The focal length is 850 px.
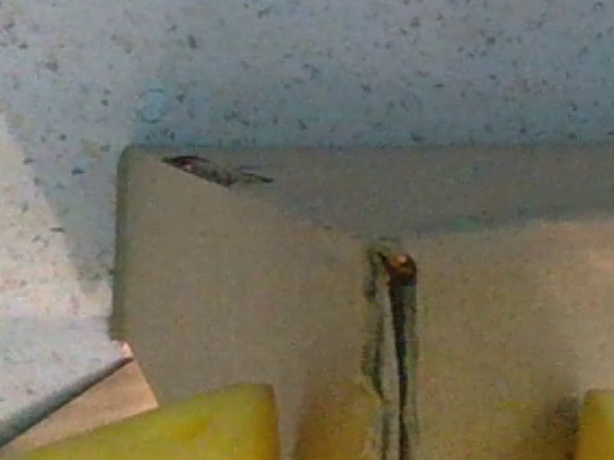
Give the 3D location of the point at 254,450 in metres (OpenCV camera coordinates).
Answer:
(-0.005, 0.021, 0.088)

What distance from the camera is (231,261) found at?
0.407ft

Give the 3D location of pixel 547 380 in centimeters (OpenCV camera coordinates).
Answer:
(2.6, 1.6, 9.0)

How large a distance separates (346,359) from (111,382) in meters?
0.156

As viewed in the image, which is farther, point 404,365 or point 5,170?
point 5,170

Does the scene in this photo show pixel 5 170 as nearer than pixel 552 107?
Yes

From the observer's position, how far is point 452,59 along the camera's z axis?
25.8 cm

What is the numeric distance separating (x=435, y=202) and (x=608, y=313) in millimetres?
24

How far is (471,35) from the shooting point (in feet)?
0.852

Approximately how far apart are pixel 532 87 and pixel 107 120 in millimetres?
138

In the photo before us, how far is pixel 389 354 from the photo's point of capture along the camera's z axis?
0.270 ft

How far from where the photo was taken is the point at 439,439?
0.084 m

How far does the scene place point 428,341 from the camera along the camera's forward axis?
0.081 metres

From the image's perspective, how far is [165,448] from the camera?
0.263 ft

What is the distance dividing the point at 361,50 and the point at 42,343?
11.6 cm

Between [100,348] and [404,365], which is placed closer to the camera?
[404,365]

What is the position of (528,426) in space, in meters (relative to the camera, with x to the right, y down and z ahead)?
(0.023, 0.021, 0.090)

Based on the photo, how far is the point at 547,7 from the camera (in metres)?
0.270

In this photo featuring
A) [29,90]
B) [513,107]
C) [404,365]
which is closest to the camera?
[404,365]

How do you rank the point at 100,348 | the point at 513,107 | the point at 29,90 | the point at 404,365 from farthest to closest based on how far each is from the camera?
the point at 513,107, the point at 100,348, the point at 29,90, the point at 404,365

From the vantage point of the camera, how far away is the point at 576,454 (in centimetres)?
9.4

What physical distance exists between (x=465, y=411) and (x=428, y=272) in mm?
15
